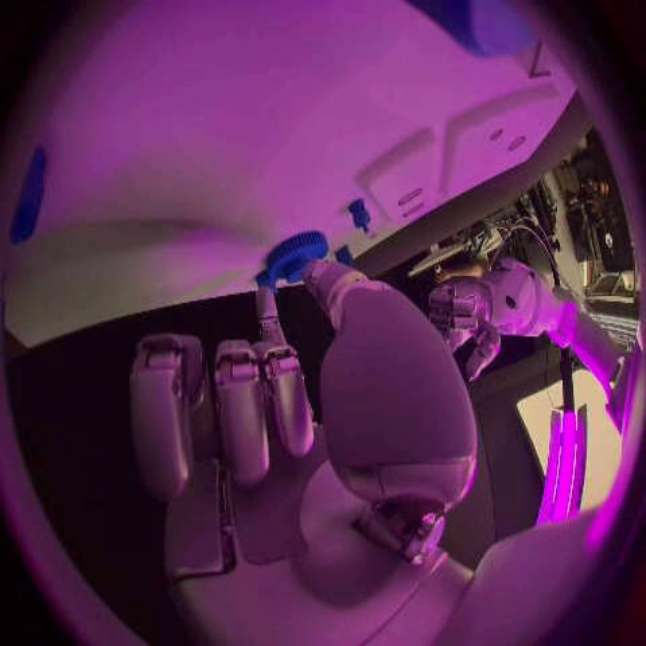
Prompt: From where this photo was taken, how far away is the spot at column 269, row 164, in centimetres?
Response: approx. 6.3 cm

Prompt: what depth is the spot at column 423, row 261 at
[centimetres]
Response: approx. 141.4 cm

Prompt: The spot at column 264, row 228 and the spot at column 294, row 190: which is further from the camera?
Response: the spot at column 264, row 228

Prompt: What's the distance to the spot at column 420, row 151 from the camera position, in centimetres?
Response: approx. 8.2 cm

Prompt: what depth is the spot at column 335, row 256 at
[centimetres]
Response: approx. 22.8 cm

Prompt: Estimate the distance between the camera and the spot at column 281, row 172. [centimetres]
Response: approx. 7.2 cm

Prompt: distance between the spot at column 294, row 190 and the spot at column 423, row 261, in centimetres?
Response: approx. 166.6 cm

